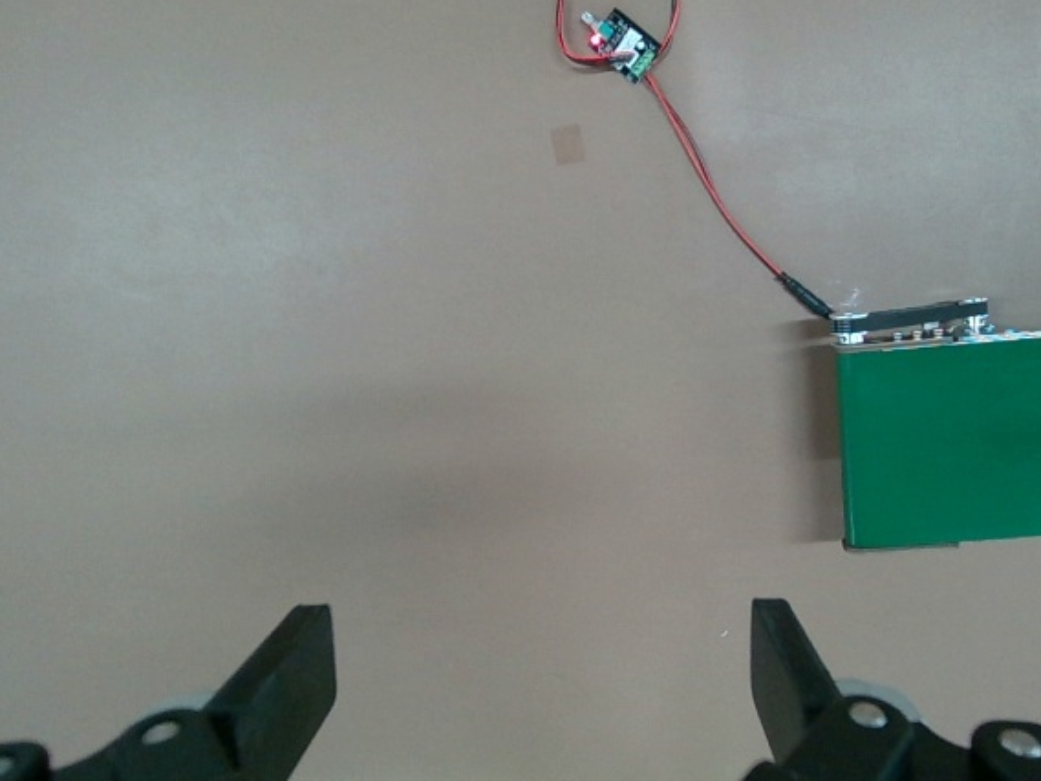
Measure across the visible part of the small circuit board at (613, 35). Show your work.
True size ≈ 6.6 cm
Opposite edges: (587, 12), (651, 67)
Size in the image = √((651 - 587)² + (67 - 12)²) = 84 px
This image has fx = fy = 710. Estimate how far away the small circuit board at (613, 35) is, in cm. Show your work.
Depth = focal length × true size / size in the image = 710 × 6.6 / 84 = 55.8 cm
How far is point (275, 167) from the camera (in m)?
0.590
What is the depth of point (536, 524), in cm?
61.6
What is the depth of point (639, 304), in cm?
58.3
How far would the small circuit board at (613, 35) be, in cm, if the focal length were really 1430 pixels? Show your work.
Depth = focal length × true size / size in the image = 1430 × 6.6 / 84 = 112.4 cm
